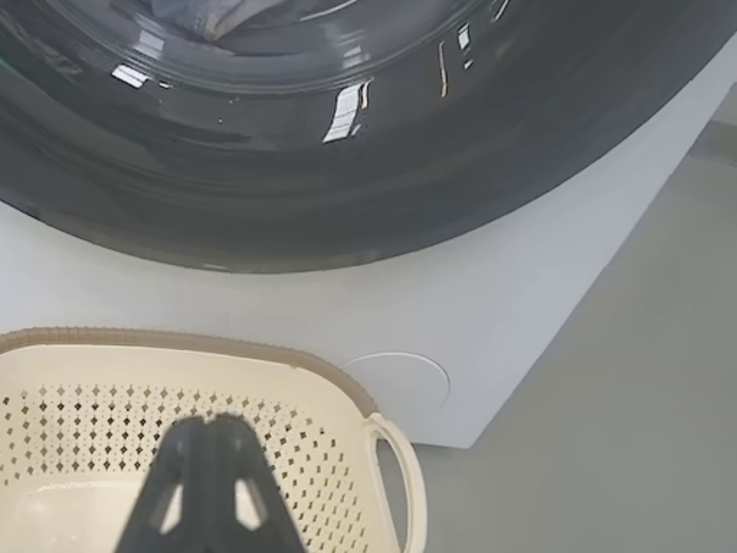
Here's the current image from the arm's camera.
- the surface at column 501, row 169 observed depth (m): 0.37
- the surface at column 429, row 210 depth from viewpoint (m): 0.38
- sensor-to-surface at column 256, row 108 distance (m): 0.36
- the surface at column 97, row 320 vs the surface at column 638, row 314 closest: surface at column 97, row 320
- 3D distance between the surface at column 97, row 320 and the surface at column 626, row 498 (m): 0.48
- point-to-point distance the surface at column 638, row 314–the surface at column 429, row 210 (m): 0.58
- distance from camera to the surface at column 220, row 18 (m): 0.39
